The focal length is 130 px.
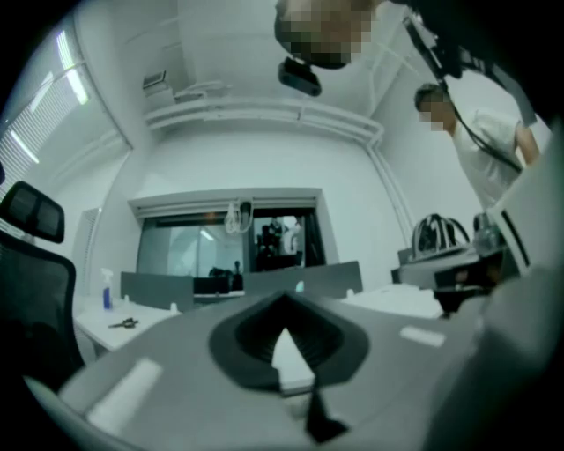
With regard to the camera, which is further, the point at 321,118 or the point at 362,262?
the point at 321,118

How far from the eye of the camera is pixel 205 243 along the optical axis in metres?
1.452

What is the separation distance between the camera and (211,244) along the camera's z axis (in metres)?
1.455

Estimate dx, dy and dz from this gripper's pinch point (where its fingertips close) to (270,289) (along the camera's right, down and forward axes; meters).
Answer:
(-0.094, 0.333, 0.660)

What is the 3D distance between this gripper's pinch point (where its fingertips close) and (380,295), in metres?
0.878

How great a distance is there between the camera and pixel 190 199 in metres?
1.183

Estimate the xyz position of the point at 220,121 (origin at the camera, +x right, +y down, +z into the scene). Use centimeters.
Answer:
(-93.8, -156.8, 154.9)

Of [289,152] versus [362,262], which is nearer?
[362,262]

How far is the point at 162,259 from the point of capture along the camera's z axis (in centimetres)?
126.5

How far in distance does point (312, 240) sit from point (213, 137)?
1.823 m

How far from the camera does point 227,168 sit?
1.251 metres

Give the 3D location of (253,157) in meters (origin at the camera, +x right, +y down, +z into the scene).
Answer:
(-0.343, -0.778, 1.363)

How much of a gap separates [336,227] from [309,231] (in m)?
0.420

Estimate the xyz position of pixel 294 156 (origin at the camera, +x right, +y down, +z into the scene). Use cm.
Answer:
(12.7, -83.8, 146.5)

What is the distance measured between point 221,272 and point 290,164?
1444mm

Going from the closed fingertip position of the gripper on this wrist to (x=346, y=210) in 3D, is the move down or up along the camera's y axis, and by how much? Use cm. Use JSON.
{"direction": "up", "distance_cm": 22.5}

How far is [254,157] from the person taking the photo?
4.471 ft

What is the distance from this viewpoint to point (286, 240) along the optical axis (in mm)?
1619

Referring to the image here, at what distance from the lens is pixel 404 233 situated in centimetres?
132.3

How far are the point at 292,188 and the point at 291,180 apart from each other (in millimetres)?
99

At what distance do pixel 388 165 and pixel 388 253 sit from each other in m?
1.439

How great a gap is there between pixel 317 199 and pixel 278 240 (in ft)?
2.214

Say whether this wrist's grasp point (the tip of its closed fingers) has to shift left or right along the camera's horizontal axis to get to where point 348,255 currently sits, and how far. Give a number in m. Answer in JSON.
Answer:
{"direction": "right", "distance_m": 0.563}

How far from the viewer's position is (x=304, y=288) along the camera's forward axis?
788 mm
